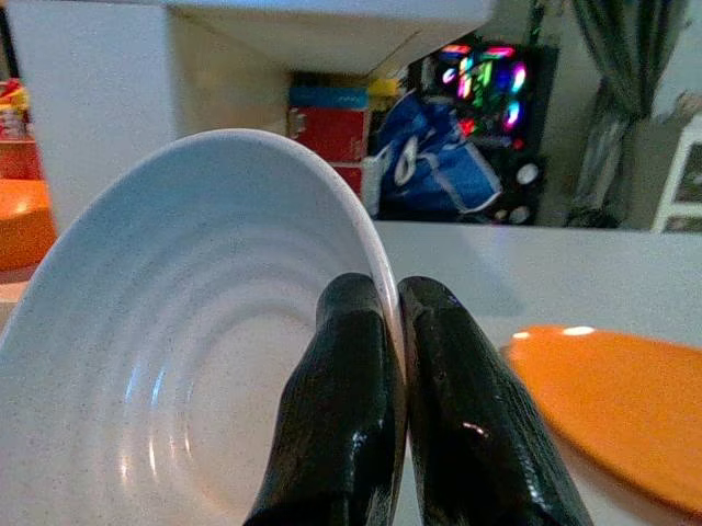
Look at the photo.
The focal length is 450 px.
How far is the point at (36, 422) from where the picture was taken (inches)? Format: JSON -> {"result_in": 5.9}
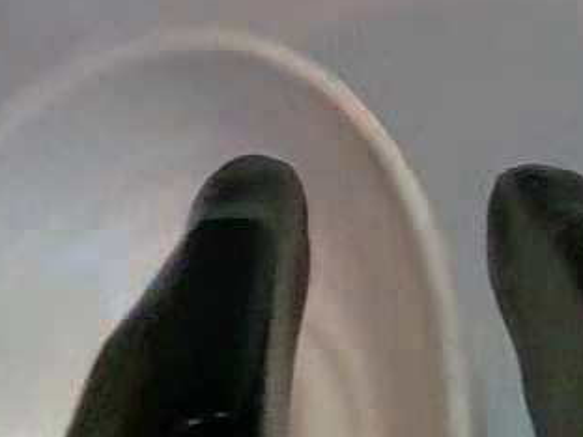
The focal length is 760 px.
How far is the point at (114, 226) from where the picture was taken (inches)? Format: JSON -> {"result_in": 7.6}
